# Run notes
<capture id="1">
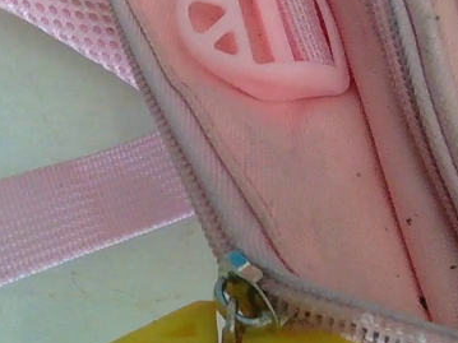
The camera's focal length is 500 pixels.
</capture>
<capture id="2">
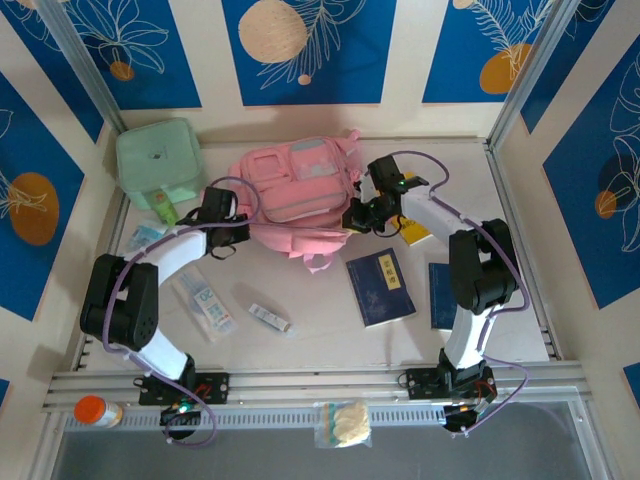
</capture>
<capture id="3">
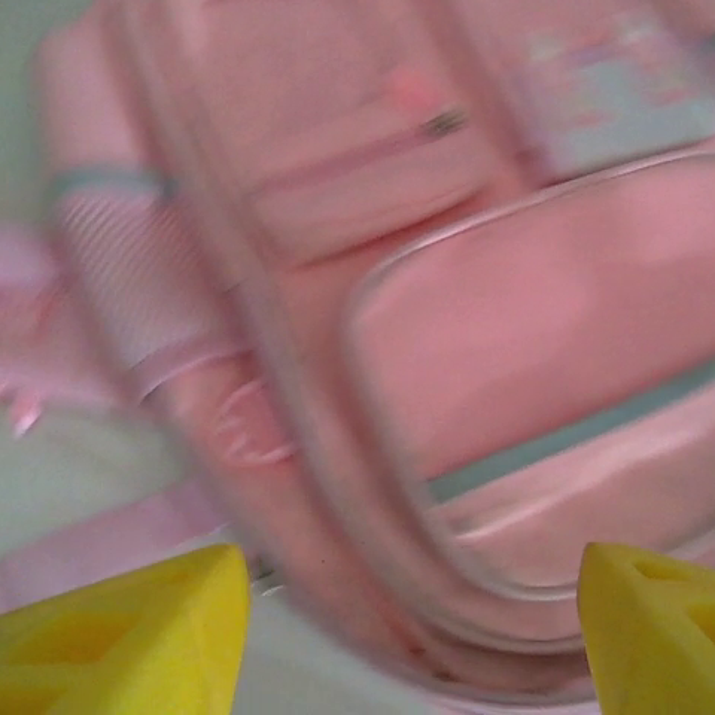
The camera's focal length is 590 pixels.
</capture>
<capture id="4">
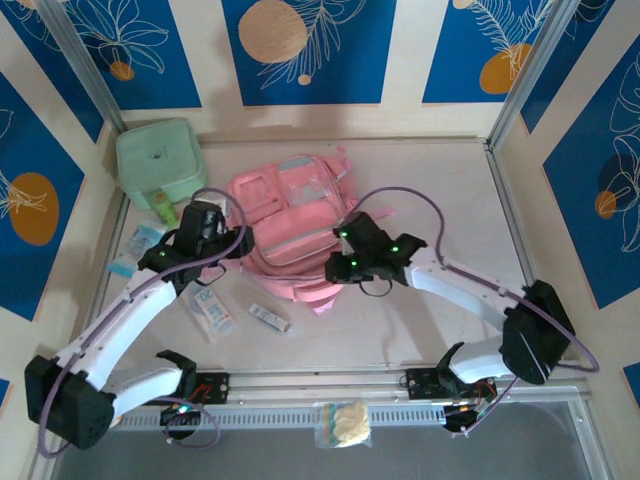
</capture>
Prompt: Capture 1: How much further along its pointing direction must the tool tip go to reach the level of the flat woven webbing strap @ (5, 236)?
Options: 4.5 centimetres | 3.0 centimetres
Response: 4.5 centimetres

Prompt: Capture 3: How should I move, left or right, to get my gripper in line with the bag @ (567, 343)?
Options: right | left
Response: right

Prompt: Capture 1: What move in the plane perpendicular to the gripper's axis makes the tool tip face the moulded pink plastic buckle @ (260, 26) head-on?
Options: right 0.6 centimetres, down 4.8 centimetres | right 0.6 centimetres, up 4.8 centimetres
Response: right 0.6 centimetres, up 4.8 centimetres

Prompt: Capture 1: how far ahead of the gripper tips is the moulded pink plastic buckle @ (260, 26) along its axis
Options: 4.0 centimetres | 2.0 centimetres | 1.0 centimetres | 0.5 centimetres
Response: 4.0 centimetres

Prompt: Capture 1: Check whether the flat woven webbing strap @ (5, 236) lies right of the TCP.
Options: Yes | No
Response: No

